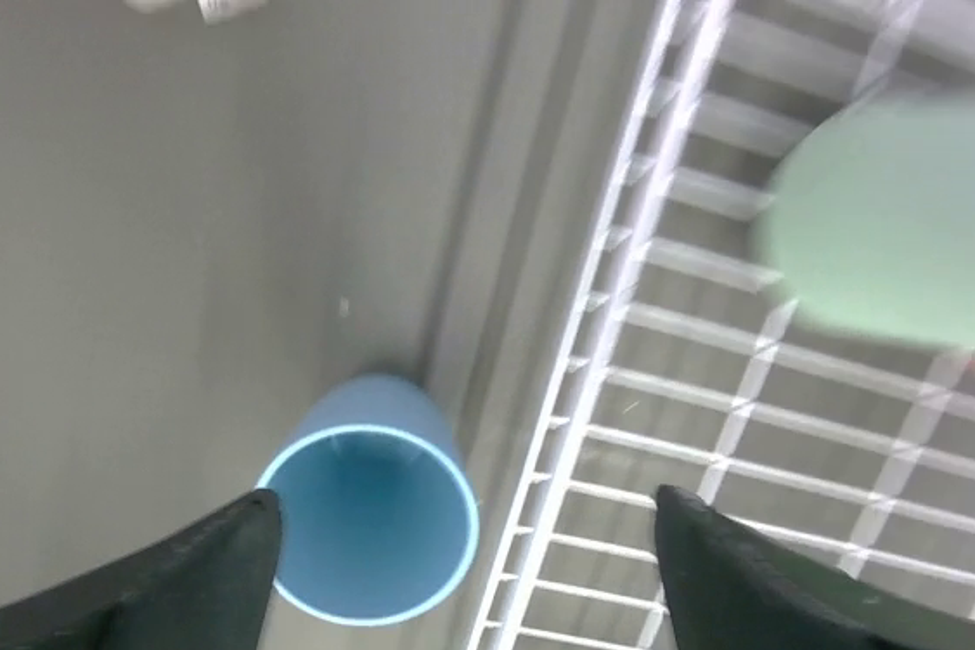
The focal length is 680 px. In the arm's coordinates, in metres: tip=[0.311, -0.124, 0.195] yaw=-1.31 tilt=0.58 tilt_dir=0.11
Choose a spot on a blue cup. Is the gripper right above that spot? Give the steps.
Blue cup: at (380, 512)
Spot straight below the gripper: (431, 348)
Gap right in the image ≈ -0.026 m
Gap up in the image ≈ -0.067 m
Image right, in the arm's axes = (cos(yaw), sin(yaw)) = (cos(-1.31), sin(-1.31)) = (0.258, -0.966)
Image up, in the arm's axes = (-sin(yaw), cos(yaw)) = (0.966, 0.258)
Move = gap right · image right + gap up · image up = -0.026 · (0.258, -0.966) + (-0.067) · (0.966, 0.258) = (-0.071, 0.008) m
New position = tip + move = (0.311, -0.124) + (-0.071, 0.008) = (0.240, -0.116) m
Distance to move = √((-0.071)² + 0.008²) = 0.071 m
Lined up (within 0.02 m)? 0.071 ≥ 0.02, so no
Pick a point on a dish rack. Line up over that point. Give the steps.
Dish rack: at (858, 451)
Spot straight below the gripper: (431, 348)
Gap right in the image ≈ 0.221 m
Gap up in the image ≈ -0.059 m
Image right, in the arm's axes = (cos(yaw), sin(yaw)) = (cos(-1.31), sin(-1.31)) = (0.258, -0.966)
Image up, in the arm's axes = (-sin(yaw), cos(yaw)) = (0.966, 0.258)
Move = gap right · image right + gap up · image up = 0.221 · (0.258, -0.966) + (-0.059) · (0.966, 0.258) = (0.000, -0.229) m
New position = tip + move = (0.311, -0.124) + (0.000, -0.229) = (0.311, -0.353) m
Distance to move = √(0.000² + (-0.229)²) = 0.229 m
Lined up before moving (within 0.02 m)? 0.229 ≥ 0.02, so no
